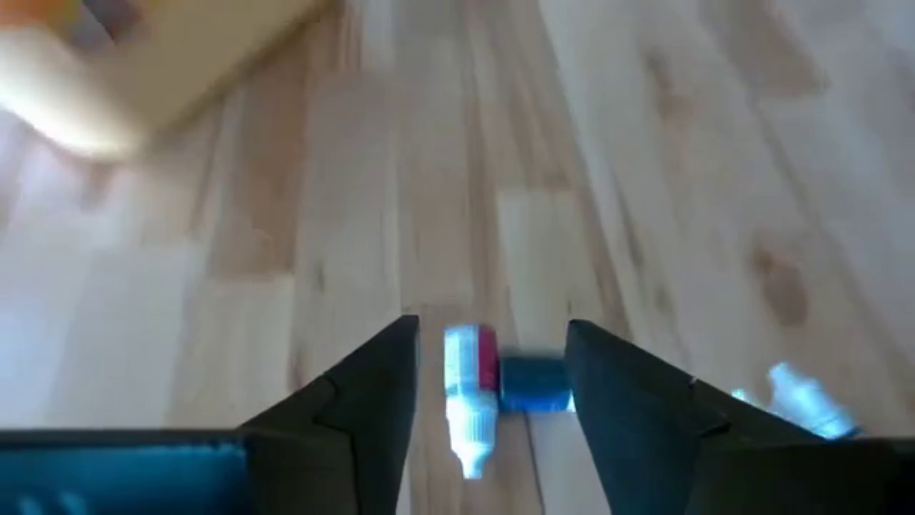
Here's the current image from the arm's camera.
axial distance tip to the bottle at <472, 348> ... 0.04 meters.
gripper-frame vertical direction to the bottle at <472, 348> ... Down.
